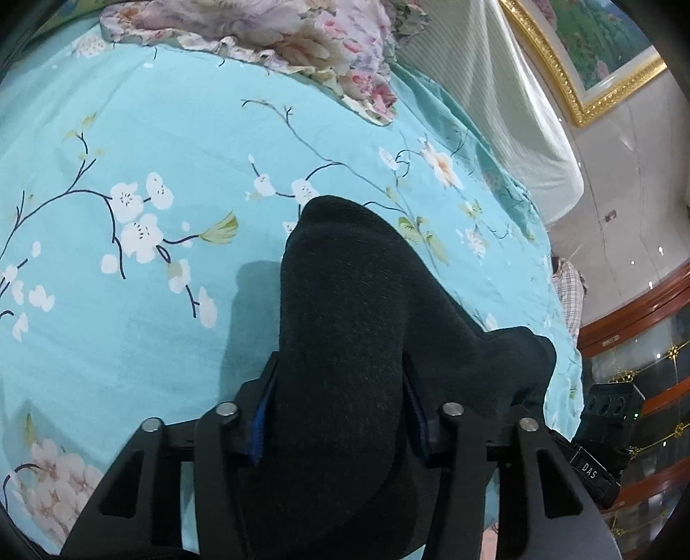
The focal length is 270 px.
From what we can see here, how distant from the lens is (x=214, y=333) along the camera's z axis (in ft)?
0.384

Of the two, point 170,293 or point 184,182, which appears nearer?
point 170,293

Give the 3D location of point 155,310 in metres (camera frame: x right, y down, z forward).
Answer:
(-0.085, 0.010, 0.102)

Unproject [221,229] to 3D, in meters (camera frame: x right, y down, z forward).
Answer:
(-0.068, -0.034, 0.140)

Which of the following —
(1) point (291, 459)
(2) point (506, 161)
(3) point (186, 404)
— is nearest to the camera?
(1) point (291, 459)

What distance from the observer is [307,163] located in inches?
8.09

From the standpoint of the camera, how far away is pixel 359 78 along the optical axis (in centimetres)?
29.1

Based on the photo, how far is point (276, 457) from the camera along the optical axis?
7.5 cm

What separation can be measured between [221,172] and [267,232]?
5.5cm

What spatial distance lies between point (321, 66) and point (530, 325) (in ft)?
1.674

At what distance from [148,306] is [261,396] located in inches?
2.76

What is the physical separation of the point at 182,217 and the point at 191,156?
0.052m

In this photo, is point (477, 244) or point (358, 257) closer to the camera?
point (358, 257)

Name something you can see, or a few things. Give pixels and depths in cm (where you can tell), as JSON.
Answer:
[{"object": "black pants", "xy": [345, 328], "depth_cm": 9.4}, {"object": "gold-framed painting", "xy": [604, 56]}, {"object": "turquoise flowered bedsheet", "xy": [142, 129], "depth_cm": 12.2}]

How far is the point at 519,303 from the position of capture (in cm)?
36.9

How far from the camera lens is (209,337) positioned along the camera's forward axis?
11.5 cm

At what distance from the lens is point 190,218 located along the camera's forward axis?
0.428ft

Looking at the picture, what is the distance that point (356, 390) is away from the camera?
85mm
